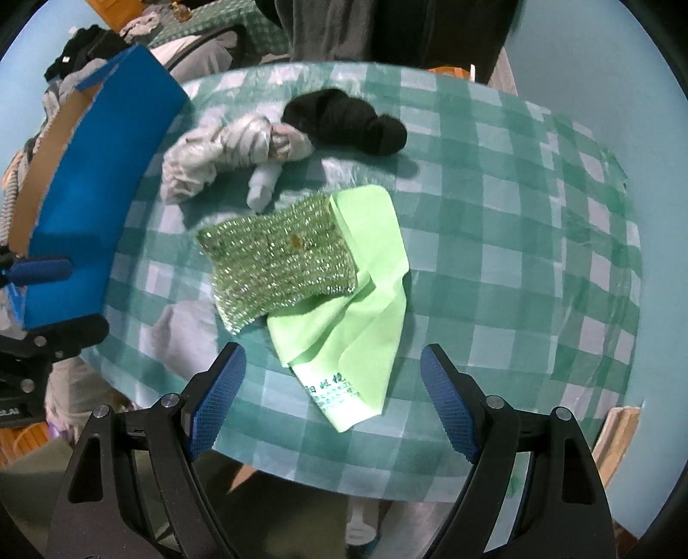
In camera coordinates, the point at (x=167, y=129) has a depth of 0.236 metres.
The range from the camera to the point at (x=238, y=256) is 0.182 metres.
The difference in camera distance, the point at (x=156, y=92) minus the point at (x=555, y=225), is 0.029 metres.
The vector from the point at (x=156, y=92) to the point at (x=238, y=256) has a length of 0.234 metres.
Looking through the camera, the point at (x=379, y=470) is about 0.159 metres away.
The camera is separated from the point at (x=398, y=174) by 0.189 metres.
Looking through the camera, the point at (x=108, y=240) is about 0.210 metres away.
